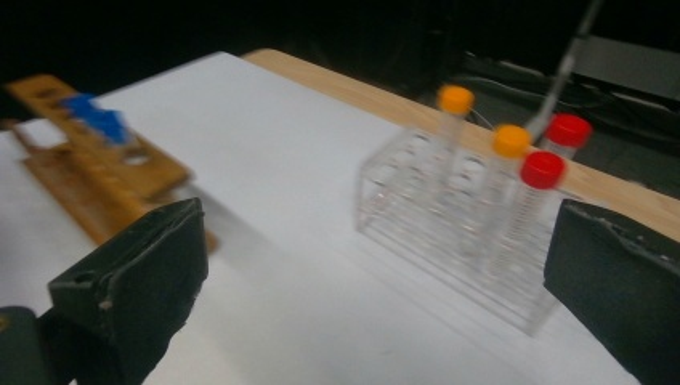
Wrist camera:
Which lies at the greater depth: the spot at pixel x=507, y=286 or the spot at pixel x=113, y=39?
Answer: The spot at pixel x=113, y=39.
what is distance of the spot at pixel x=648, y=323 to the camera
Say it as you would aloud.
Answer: Six centimetres.
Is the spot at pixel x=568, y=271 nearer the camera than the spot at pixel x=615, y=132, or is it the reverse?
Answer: The spot at pixel x=568, y=271.
